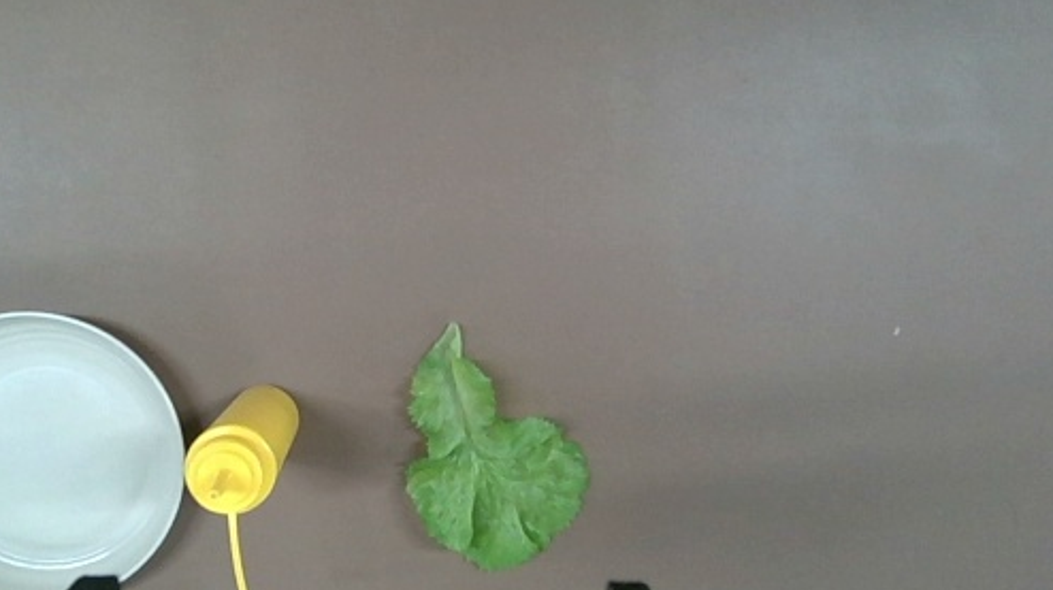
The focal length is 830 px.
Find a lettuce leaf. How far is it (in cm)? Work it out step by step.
Pixel: (489, 473)
Endpoints: (410, 396), (553, 539)
Apparent size = √((553 - 410)² + (539 - 396)²) = 202 px
Physical size ≈ 14.3 cm
Depth = focal length · physical size / apparent size = 830 · 14.3 / 202 = 58.8 cm
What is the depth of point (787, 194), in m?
0.573
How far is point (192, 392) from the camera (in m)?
0.568
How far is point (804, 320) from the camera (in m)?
0.580
